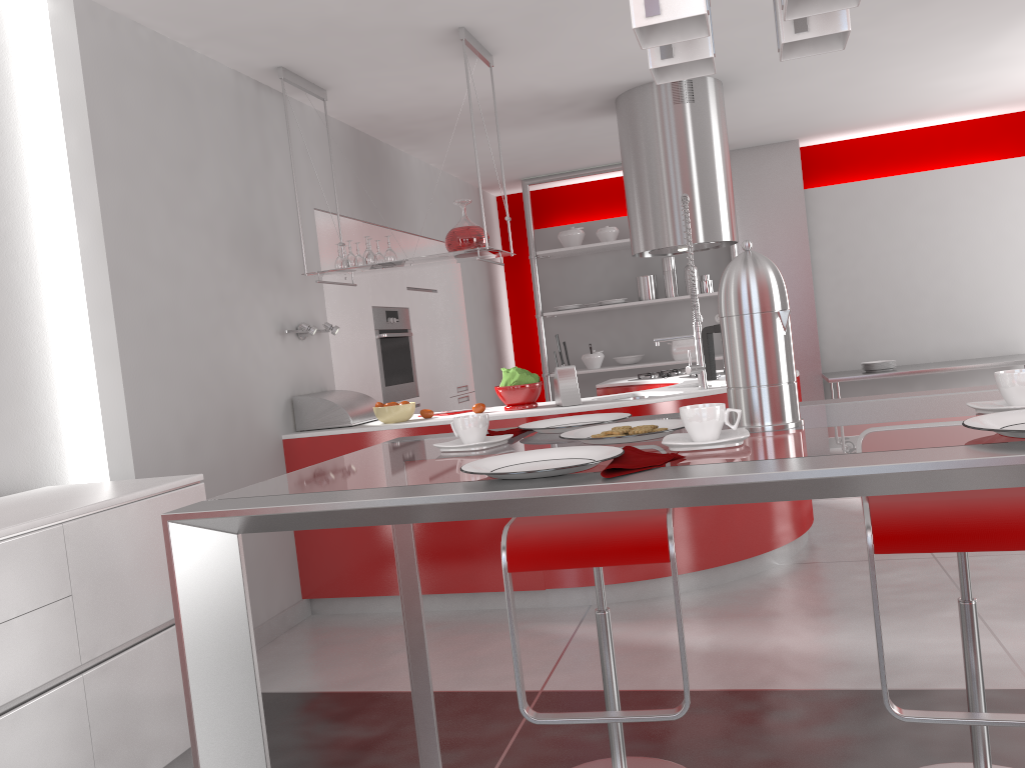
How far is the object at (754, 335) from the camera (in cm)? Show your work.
Endpoints: (746, 240), (766, 430)
Actual span ≈ 29.2 cm
Span in pixels = √((766 - 746)² + (430 - 240)²) = 191 px
Focal length ≈ 890 px
Distance from the camera = focal length · actual span / span in pixels = 890 · 29.2 / 191 = 136.1 cm
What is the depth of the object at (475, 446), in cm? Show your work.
Endpoints: (433, 445), (512, 437)
Actual span ≈ 13.9 cm
Span in pixels = √((512 - 433)² + (445 - 437)²) = 79 px
Distance from the camera = focal length · actual span / span in pixels = 890 · 13.9 / 79 = 156.6 cm
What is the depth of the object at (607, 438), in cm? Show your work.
Endpoints: (561, 438), (682, 422)
Actual span ≈ 19.5 cm
Span in pixels = √((682 - 561)² + (438 - 422)²) = 122 px
Distance from the camera = focal length · actual span / span in pixels = 890 · 19.5 / 122 = 142.3 cm
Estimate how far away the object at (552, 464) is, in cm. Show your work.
Endpoints: (461, 469), (622, 452)
Actual span ≈ 21.3 cm
Span in pixels = √((622 - 461)² + (469 - 452)²) = 162 px
Distance from the camera = focal length · actual span / span in pixels = 890 · 21.3 / 162 = 117.0 cm
